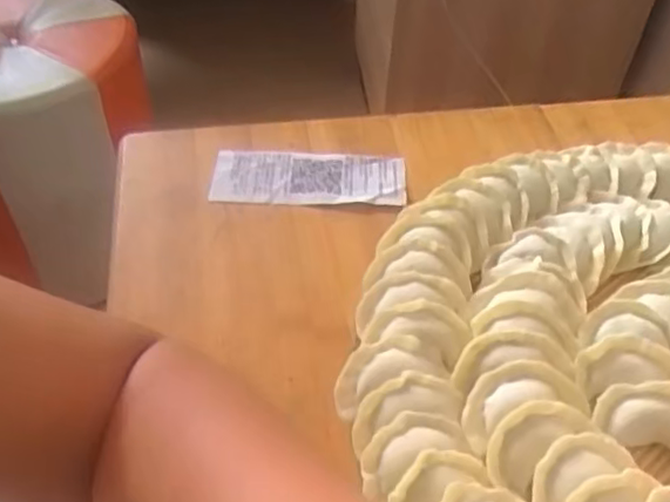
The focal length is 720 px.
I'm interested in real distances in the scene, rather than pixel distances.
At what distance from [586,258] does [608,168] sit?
0.267ft

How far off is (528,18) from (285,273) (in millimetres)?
834

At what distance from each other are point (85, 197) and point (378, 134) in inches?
18.75

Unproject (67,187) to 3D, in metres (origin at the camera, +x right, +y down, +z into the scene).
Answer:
(-0.329, -0.078, 0.901)

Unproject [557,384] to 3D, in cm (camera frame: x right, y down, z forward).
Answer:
(11.6, 6.9, 37.0)

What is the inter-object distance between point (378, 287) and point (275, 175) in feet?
0.481

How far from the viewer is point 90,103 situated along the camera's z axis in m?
0.904

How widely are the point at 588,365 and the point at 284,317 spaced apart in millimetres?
177

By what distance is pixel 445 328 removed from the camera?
40.0 centimetres

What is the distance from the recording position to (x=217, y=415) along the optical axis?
278 mm

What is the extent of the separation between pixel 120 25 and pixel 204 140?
1.712ft

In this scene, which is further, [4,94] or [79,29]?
[79,29]

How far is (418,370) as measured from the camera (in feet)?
1.250

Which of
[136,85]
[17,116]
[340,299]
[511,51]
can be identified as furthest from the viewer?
[511,51]

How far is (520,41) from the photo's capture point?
1173 mm

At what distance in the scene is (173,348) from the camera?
322 millimetres

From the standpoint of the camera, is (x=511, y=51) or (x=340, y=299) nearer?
(x=340, y=299)

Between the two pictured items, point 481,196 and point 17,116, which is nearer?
point 481,196

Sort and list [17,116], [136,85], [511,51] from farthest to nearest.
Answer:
[511,51] > [136,85] > [17,116]

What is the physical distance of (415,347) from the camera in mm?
392

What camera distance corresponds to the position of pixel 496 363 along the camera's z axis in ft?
1.258

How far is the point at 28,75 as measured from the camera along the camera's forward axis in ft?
3.043

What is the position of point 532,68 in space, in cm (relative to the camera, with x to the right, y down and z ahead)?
(34.2, -31.6, 124.1)
